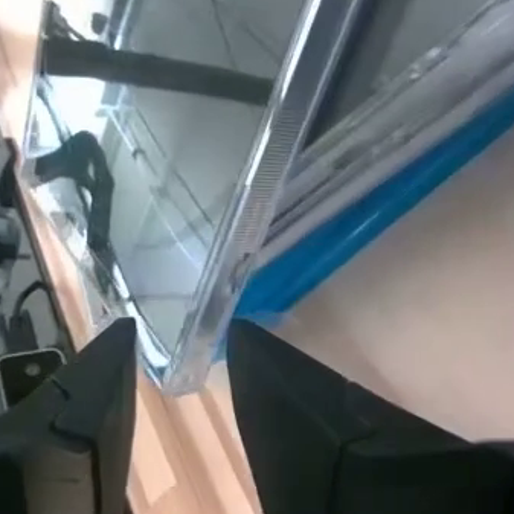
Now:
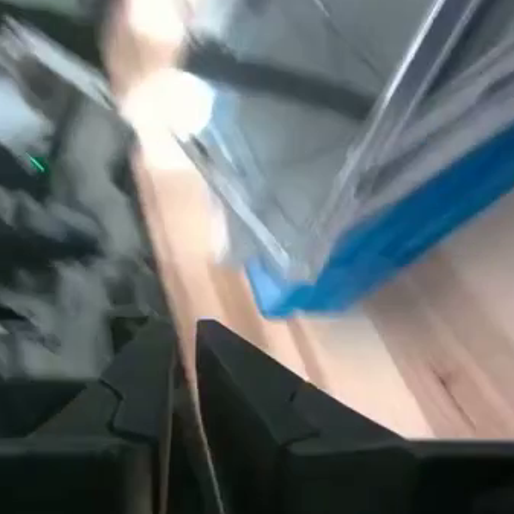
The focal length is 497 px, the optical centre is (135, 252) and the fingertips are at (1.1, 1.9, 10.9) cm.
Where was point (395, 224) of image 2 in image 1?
[283, 269]
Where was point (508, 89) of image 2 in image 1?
[363, 158]
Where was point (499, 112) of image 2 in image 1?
[363, 178]
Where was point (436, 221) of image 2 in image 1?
[317, 266]
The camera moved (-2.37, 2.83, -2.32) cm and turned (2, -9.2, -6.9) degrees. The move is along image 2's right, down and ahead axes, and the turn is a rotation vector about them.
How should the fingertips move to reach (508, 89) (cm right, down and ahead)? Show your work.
In image 1: (363, 158)
Lens distortion: small
Corrected for the turn = (363, 158) rotated by (-2, 9.2, 6.9) degrees = (476, 203)
Parallax in y = 203 - 89 = 114 px
Pixels from centre = 203 - 252 = -49 px
Depth = (focal length * move down - pixels from centre * move ahead) / parallax = (497 * 2.83 - (-49) * (-2.32)) / 114 = (1406.51 - 113.68) / 114 = 1292.83 / 114 = 11.3 cm
Right of the camera ≈ 8.6 cm
Down from the camera ≈ -3.8 cm
Offset = (right, down, depth) - fingertips = (8.6, -3.8, 11.3) - (1.1, 1.9, 10.9) = (7.5, -5.7, 0.4) cm
Would closing now pinch that exact spot? no
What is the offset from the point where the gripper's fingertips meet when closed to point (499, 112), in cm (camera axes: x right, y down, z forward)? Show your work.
In image 1: (363, 178)
Lens distortion: small
Corrected for the turn = (363, 178) rotated by (-2, 9.2, 6.9) degrees = (474, 225)
Parallax in y = 225 - 112 = 113 px
Pixels from centre = 225 - 252 = -27 px
Depth = (focal length * move down - pixels from centre * move ahead) / parallax = (497 * 2.83 - (-27) * (-2.32)) / 113 = (1406.51 - 62.64) / 113 = 1343.87 / 113 = 11.9 cm
Right of the camera = (x - centre x) * depth / focal length = (499 - 135) * 11.9 / 497 = 8.7 cm
Down from the camera = (y - centre y) * depth / focal length = (112 - 252) * 11.9 / 497 = -3.4 cm
Offset = (right, down, depth) - fingertips = (8.7, -3.4, 11.9) - (1.1, 1.9, 10.9) = (7.6, -5.3, 1.0) cm
Would closing now pinch that exact spot? no
